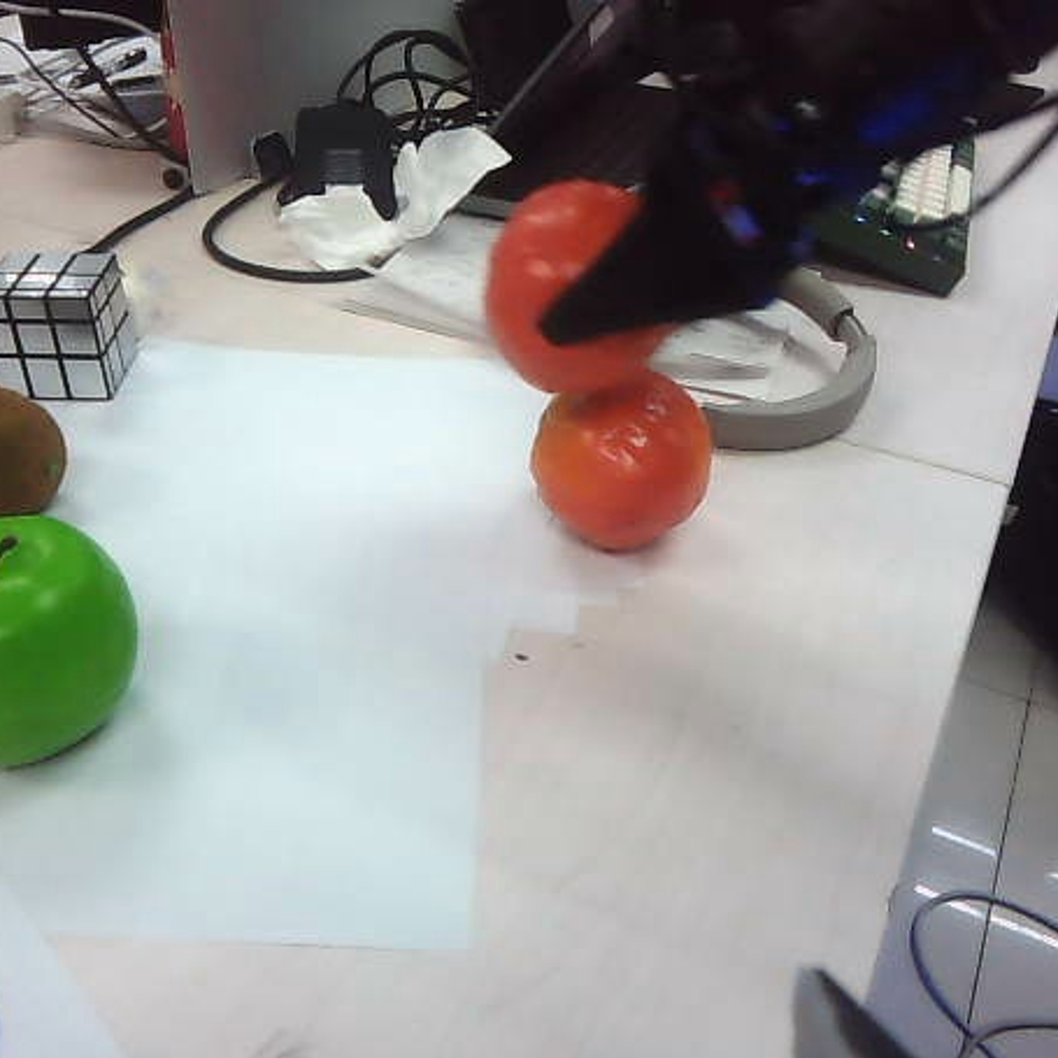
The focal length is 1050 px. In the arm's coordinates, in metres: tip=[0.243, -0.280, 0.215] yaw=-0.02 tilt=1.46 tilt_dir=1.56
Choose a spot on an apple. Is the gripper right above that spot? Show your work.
Apple: pixel (3, 638)
Spot straight below the gripper: below the image
Gap right in the image ~ -0.147 m
Gap up in the image ~ 0.191 m
Image right, in the arm's axes = (cos(yaw), sin(yaw)) = (cos(-0.02), sin(-0.02)) = (1.000, -0.020)
Image up, in the arm's axes = (-sin(yaw), cos(yaw)) = (0.020, 1.000)
Move = gap right * image right + gap up * image up = -0.147 * (1.000, -0.020) + 0.191 * (0.020, 1.000) = (-0.143, 0.194) m
Target = tip + move = (0.243, -0.280) + (-0.143, 0.194) = (0.100, -0.086) m
Length of the move = sqrt((-0.143)**2 + 0.194**2) = 0.241 m
Lined up (within 0.02 m)? 0.241 >= 0.02, so no
